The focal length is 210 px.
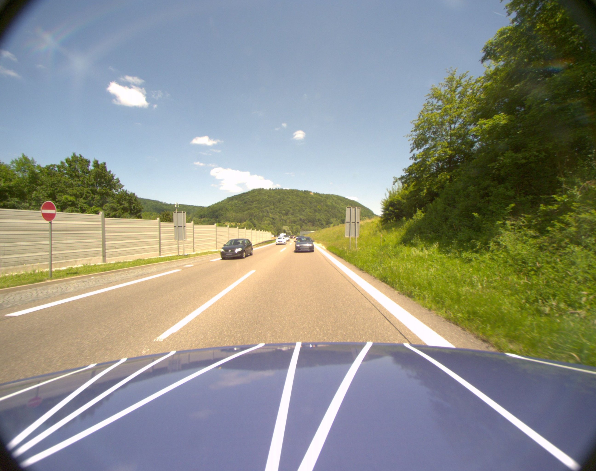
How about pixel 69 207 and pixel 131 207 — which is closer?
pixel 69 207

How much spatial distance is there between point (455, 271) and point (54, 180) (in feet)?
156

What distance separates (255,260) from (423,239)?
1085 centimetres

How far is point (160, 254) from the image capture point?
16.4 meters

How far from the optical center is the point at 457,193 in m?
12.5

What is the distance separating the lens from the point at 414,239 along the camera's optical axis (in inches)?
532

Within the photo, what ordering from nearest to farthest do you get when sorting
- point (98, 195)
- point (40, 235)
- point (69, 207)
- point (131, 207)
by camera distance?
point (40, 235)
point (69, 207)
point (98, 195)
point (131, 207)

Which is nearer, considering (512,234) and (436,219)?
(512,234)

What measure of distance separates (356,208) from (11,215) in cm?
1797

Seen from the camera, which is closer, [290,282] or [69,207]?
[290,282]

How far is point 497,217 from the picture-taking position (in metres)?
8.37

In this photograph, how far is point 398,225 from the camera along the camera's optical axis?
21524 mm

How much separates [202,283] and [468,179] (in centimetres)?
1465

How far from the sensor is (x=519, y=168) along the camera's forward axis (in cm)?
912

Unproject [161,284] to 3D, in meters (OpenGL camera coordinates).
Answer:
(-5.17, -1.73, -7.86)

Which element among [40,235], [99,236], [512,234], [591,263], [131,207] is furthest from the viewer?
[131,207]

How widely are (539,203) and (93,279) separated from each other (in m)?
18.3

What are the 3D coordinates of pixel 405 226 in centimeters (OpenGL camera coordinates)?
(899, 98, -1775)

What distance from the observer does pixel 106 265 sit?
457 inches

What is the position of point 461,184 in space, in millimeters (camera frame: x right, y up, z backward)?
(9375, 3057, -12079)

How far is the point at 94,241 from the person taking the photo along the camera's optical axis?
12.0 meters

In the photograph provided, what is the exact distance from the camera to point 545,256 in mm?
6211

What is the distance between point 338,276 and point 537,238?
605cm
